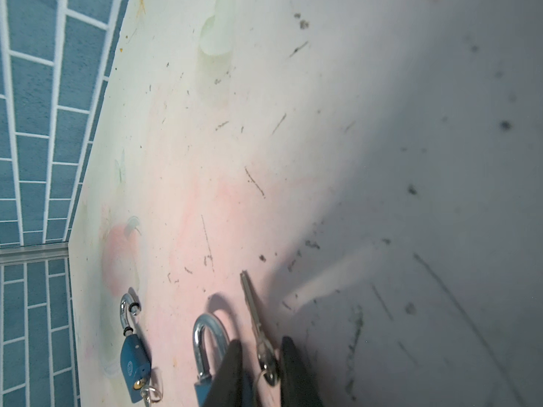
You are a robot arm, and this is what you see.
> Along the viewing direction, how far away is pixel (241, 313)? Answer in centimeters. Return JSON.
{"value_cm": 11.7}
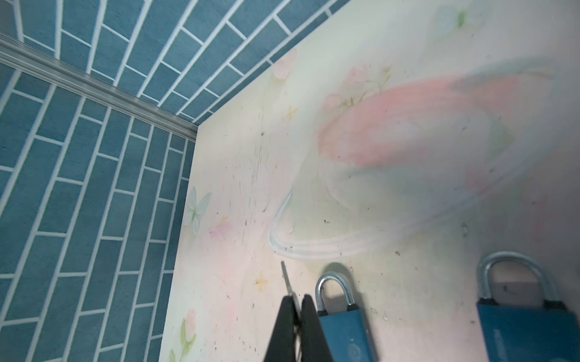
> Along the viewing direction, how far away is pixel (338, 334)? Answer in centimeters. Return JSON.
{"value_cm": 16.7}
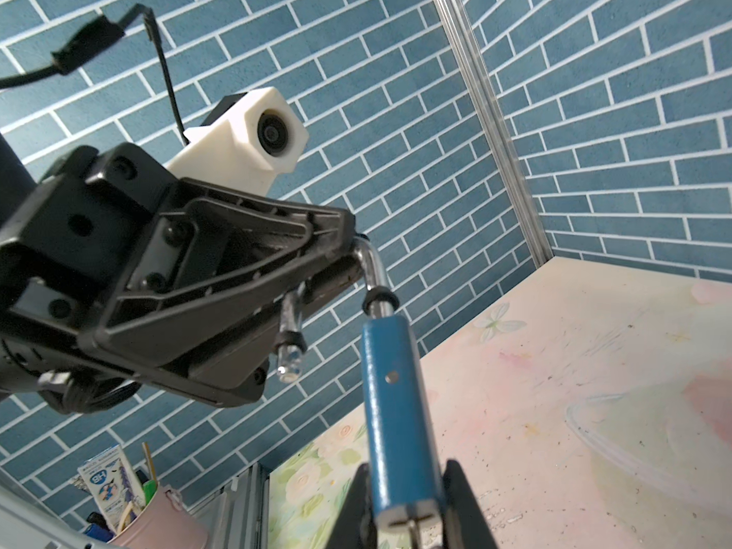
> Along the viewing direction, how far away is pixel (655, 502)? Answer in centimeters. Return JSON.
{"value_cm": 28.1}
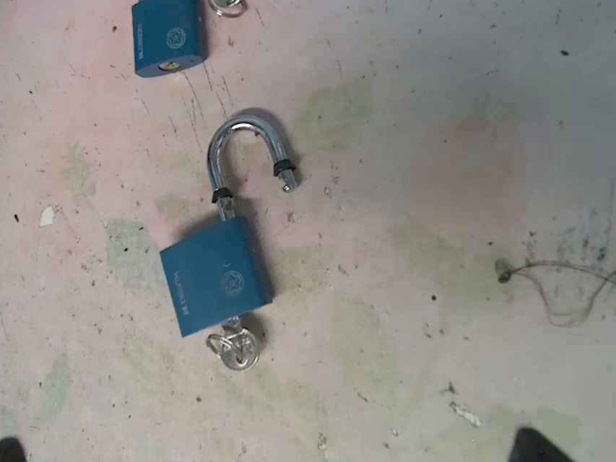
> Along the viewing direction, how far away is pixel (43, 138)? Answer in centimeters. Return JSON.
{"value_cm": 26.8}
